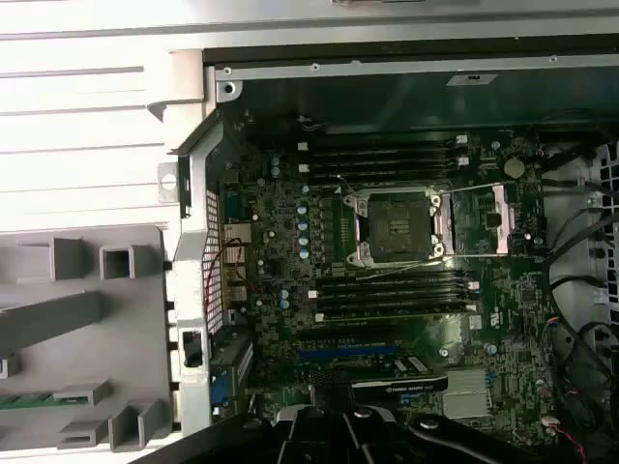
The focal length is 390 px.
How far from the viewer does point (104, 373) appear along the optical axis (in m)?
0.37

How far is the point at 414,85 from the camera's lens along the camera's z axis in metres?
0.24

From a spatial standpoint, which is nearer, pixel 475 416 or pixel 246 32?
pixel 475 416

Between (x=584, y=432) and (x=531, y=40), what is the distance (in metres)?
0.35

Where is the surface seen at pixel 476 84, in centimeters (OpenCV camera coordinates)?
(11.2, -10.1, 25.4)

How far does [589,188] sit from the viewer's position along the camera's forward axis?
0.38m

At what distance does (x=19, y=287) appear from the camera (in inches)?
14.58

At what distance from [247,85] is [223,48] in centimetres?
2.3

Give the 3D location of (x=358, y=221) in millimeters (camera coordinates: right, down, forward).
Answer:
(48, -13, 361)

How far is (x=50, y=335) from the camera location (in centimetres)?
29.9

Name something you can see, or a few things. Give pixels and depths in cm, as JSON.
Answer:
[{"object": "green main board", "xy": [291, 291], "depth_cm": 36.1}, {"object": "black socket", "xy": [396, 225], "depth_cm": 36.3}]

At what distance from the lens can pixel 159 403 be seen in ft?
1.20

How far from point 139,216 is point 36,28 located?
219mm

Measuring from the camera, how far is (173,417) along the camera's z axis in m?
0.37

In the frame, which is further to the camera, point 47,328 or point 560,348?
point 560,348

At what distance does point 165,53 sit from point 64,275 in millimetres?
237

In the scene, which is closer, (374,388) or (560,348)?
(374,388)

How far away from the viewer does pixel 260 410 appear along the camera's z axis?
35.5cm
